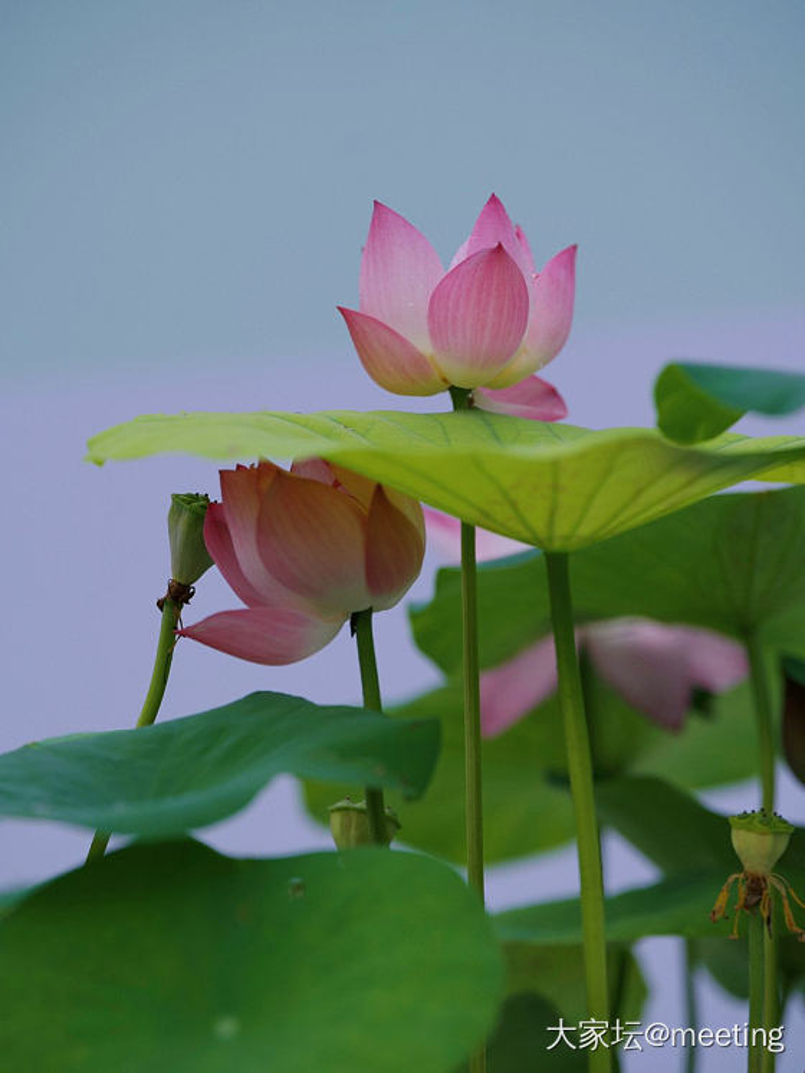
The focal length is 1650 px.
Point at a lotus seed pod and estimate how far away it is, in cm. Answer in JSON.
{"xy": [189, 537], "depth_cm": 114.3}
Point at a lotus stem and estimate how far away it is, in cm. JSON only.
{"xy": [151, 694], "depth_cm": 113.7}
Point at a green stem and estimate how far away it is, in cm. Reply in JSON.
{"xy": [473, 687], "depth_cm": 110.2}
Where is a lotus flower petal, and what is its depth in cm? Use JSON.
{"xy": [265, 634], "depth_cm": 108.3}
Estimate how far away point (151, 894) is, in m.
0.98
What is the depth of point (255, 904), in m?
0.96
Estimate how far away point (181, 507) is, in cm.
114.0
